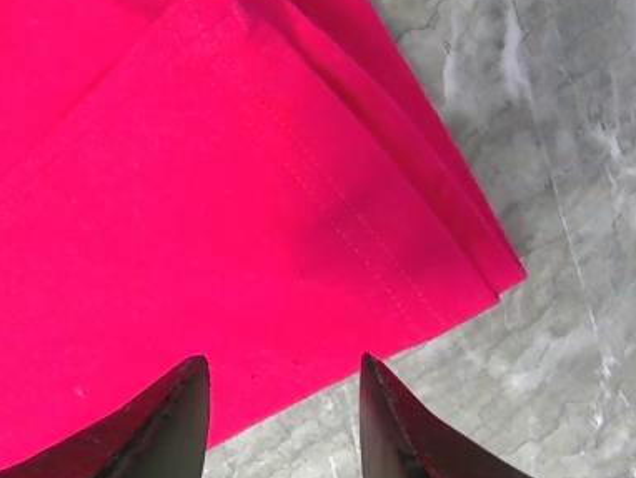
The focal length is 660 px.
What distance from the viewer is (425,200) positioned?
0.579 ft

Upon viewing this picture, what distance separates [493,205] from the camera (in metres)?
0.18

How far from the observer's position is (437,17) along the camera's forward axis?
0.17 meters

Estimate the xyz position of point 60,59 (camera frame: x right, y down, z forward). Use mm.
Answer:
(-66, -46, 169)

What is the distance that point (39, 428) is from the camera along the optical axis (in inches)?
8.39

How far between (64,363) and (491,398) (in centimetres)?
13.5

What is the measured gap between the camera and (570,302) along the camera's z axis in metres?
0.19

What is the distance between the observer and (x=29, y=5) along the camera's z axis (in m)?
0.16

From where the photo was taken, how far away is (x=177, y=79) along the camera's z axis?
0.17 metres

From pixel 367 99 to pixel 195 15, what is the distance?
46 millimetres

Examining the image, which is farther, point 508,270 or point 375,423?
point 508,270

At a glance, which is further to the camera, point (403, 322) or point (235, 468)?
point (235, 468)

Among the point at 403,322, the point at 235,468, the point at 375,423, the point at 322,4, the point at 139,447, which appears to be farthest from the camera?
the point at 235,468

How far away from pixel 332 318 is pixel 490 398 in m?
0.06

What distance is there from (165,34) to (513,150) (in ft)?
0.30

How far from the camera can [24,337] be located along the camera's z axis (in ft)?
0.66

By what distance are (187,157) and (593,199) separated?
0.11m

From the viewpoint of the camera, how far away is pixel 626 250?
0.18m

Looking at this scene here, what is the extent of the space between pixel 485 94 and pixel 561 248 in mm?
48

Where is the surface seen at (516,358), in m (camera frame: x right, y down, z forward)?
(0.059, 0.036, 0.194)

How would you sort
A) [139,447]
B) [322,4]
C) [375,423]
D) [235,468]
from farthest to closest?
1. [235,468]
2. [322,4]
3. [375,423]
4. [139,447]

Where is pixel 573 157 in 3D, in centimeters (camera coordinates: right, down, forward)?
(6.7, -2.1, 17.4)

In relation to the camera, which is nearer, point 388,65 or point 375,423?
point 375,423
